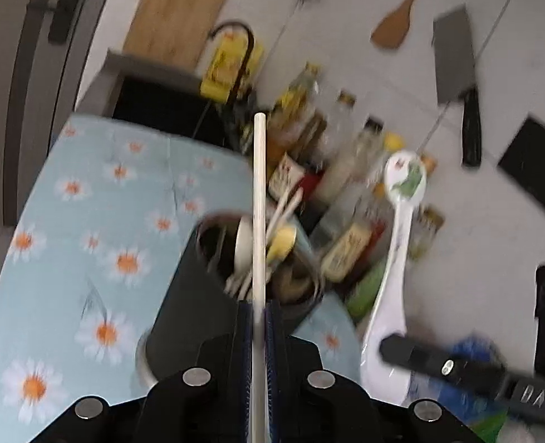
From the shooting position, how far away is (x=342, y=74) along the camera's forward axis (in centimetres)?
74.0

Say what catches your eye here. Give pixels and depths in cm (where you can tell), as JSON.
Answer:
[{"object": "cleaver", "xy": [457, 66], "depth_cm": 45.4}, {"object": "black utensil cup", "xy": [187, 305], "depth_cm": 23.3}, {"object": "spoon", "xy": [398, 238], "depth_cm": 18.1}, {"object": "pale chopstick", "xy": [259, 199]}]

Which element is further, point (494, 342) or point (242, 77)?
point (242, 77)

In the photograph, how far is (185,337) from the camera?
0.790 feet

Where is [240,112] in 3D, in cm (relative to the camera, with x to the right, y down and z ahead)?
(-9.5, -33.1, 100.4)

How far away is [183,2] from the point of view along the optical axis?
0.900m

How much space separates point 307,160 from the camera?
649 millimetres

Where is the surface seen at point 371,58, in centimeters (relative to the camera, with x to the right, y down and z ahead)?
(21.3, -34.7, 65.8)

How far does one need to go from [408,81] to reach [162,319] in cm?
56.5

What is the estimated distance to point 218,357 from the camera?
91 millimetres

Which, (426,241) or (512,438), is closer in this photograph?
(512,438)

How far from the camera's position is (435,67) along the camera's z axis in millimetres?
497

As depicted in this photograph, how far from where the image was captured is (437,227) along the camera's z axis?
1.423ft

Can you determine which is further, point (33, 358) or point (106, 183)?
point (106, 183)

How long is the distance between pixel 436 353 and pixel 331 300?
360 millimetres

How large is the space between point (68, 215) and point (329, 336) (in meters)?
0.393

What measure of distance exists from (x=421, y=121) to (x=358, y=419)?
560 millimetres

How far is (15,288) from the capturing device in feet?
0.918
